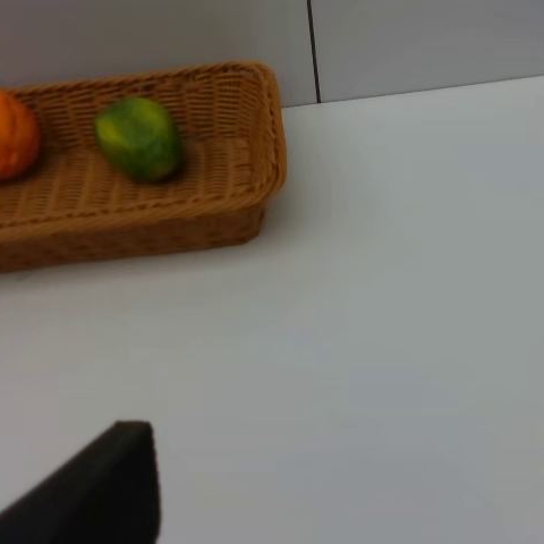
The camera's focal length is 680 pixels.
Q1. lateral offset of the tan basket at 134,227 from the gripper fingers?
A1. 15.2 cm to the left

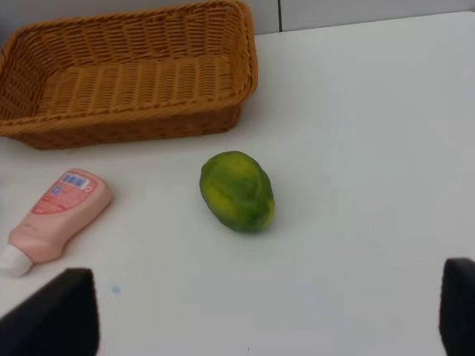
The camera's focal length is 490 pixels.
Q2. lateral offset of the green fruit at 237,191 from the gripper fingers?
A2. 1.5 cm to the left

